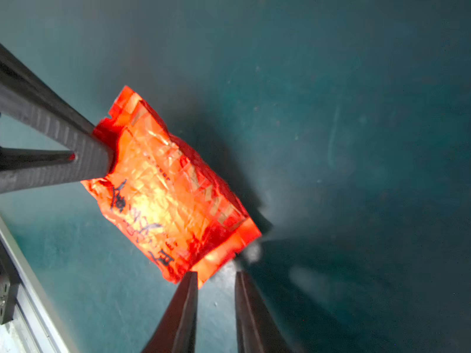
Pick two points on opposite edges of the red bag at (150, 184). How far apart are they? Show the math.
True size: about 8.9 cm
Opposite edges: (95, 128), (226, 261)
Apparent size = sqrt((226 - 95)^2 + (261 - 128)^2) = 187 px
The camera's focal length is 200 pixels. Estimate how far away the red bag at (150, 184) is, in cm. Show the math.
Depth = focal length * true size / apparent size = 200 * 8.9 / 187 = 9.5 cm
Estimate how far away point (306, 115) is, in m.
0.100
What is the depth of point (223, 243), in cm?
9.5
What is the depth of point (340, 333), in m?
0.088
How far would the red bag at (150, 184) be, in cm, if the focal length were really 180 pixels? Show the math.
Depth = focal length * true size / apparent size = 180 * 8.9 / 187 = 8.6 cm
